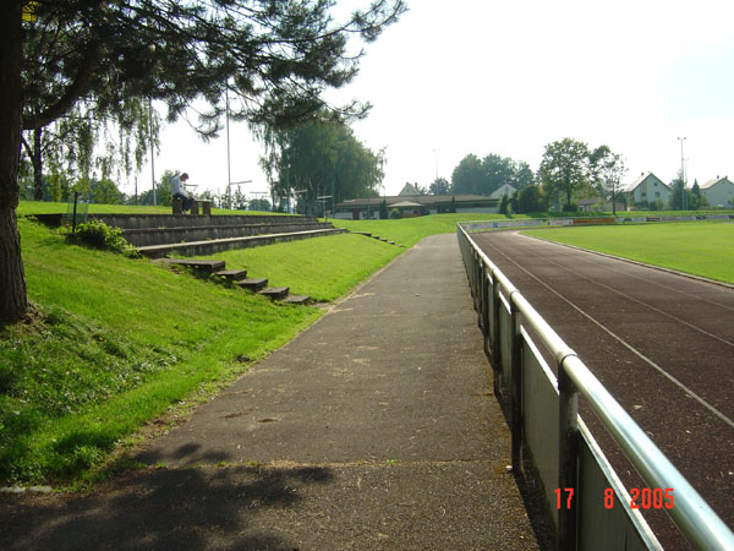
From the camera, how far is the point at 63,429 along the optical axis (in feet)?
16.5

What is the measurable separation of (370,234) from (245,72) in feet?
111

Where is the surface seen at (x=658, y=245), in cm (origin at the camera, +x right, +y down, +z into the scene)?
(1496, -154, 3117)

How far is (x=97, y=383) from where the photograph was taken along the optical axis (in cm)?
609

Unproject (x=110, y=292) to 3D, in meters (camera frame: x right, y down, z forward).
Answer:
(-3.85, 0.25, 9.12)

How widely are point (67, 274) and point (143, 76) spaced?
3350 mm

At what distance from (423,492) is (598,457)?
188 centimetres

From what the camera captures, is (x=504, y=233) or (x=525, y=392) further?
(x=504, y=233)

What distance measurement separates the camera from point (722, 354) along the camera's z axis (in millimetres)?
7488

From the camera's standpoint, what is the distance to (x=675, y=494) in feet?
4.31

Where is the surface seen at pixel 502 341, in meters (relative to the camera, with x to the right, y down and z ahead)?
(1.25, 0.60, 5.61)

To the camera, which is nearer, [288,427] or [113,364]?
[288,427]

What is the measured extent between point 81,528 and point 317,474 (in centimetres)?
149

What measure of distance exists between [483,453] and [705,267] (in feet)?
57.6

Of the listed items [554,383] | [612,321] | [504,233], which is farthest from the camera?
[504,233]

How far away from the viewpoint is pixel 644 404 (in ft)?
18.1

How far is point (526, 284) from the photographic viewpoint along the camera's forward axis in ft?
52.0

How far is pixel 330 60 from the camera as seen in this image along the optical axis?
26.2ft

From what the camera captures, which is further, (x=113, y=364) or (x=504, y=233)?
(x=504, y=233)

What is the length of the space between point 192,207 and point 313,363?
590 inches

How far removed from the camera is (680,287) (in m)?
14.4

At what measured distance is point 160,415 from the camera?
5.77 meters

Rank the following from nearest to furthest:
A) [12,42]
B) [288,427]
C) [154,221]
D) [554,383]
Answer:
[554,383] < [288,427] < [12,42] < [154,221]
